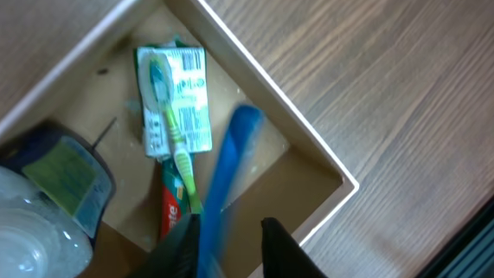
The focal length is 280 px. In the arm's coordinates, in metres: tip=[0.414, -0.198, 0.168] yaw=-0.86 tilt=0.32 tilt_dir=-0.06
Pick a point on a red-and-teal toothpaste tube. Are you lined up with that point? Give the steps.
Red-and-teal toothpaste tube: at (174, 192)
Where the gripper would land: (187, 128)
Gap right in the image ≈ -0.013 m
Gap up in the image ≈ -0.059 m
Image right, in the arm's axes = (cos(yaw), sin(yaw)) = (cos(-0.86), sin(-0.86)) = (0.652, -0.758)
Image up, in the arm's axes = (-sin(yaw), cos(yaw)) = (0.758, 0.652)
Move = gap right * image right + gap up * image up = -0.013 * (0.652, -0.758) + (-0.059) * (0.758, 0.652) = (-0.053, -0.029) m
Goal = tip + move = (0.414, -0.198) + (-0.053, -0.029) = (0.361, -0.227) m
Length of the move = sqrt((-0.053)^2 + (-0.029)^2) = 0.060 m
Lined up (within 0.02 m)? 0.060 >= 0.02, so no
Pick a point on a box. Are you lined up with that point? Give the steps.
Box: at (298, 184)
Where the gripper would land: (187, 128)
Gap right in the image ≈ 0.091 m
Gap up in the image ≈ -0.046 m
Image right, in the arm's axes = (cos(yaw), sin(yaw)) = (cos(-0.86), sin(-0.86)) = (0.652, -0.758)
Image up, in the arm's axes = (-sin(yaw), cos(yaw)) = (0.758, 0.652)
Move = gap right * image right + gap up * image up = 0.091 * (0.652, -0.758) + (-0.046) * (0.758, 0.652) = (0.024, -0.099) m
Goal = tip + move = (0.414, -0.198) + (0.024, -0.099) = (0.438, -0.297) m
Length of the move = sqrt(0.024^2 + (-0.099)^2) = 0.102 m
Lined up (within 0.02 m)? 0.102 >= 0.02, so no
